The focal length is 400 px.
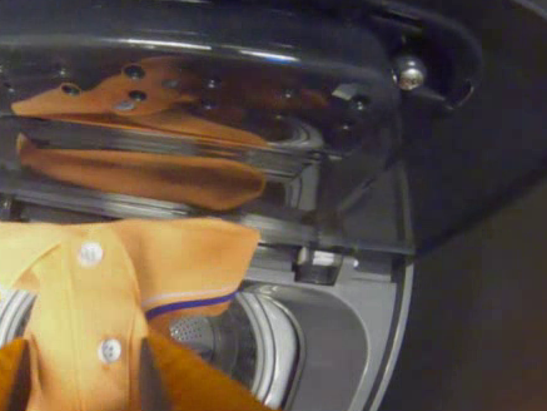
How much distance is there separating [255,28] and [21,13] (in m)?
0.066

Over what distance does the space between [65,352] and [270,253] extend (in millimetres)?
153

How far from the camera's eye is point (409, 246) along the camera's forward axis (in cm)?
23.2

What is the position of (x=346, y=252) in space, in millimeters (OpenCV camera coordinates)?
(48, 33, 252)

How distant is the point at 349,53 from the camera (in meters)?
0.102

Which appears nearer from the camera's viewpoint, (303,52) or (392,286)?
(303,52)

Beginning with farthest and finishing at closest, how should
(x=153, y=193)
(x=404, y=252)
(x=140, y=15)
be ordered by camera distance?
(x=404, y=252) → (x=153, y=193) → (x=140, y=15)

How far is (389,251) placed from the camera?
239 millimetres

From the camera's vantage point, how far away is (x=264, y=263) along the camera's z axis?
0.804 ft

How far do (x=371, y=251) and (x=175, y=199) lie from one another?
5.07 inches

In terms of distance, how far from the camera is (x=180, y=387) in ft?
0.322

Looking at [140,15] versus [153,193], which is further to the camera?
[153,193]

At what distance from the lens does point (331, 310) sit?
0.843 feet

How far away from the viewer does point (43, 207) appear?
0.724 ft

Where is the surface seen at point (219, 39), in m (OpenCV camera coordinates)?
(-0.011, -0.048, 0.095)

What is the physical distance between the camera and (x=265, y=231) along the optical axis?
0.224 meters

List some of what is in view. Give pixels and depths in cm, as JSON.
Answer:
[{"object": "washing machine", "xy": [344, 355], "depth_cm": 25.9}]

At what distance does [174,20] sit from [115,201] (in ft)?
0.462
